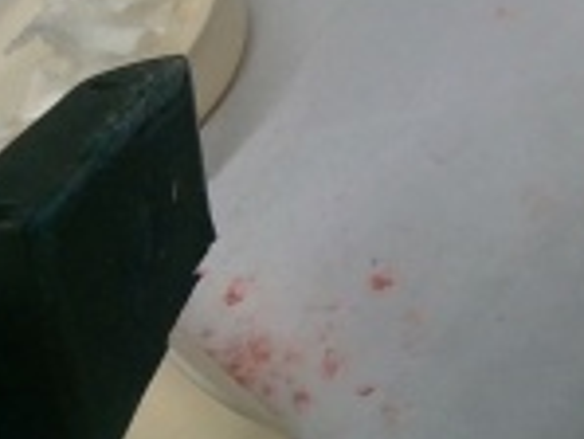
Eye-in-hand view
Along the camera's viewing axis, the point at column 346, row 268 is 6.8 inches out.
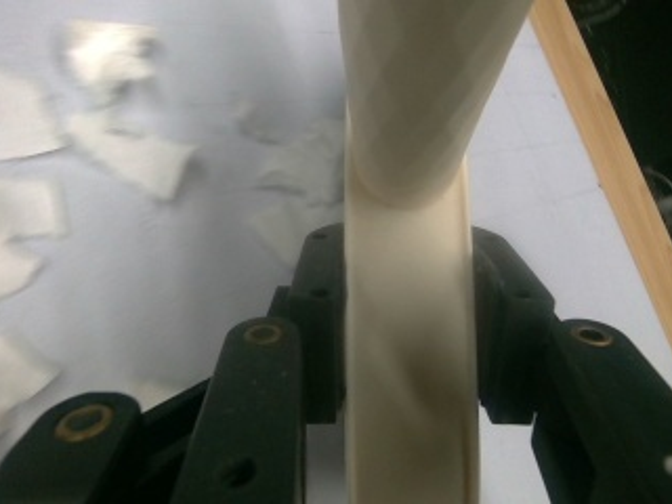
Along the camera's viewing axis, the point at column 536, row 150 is 8.9 inches out.
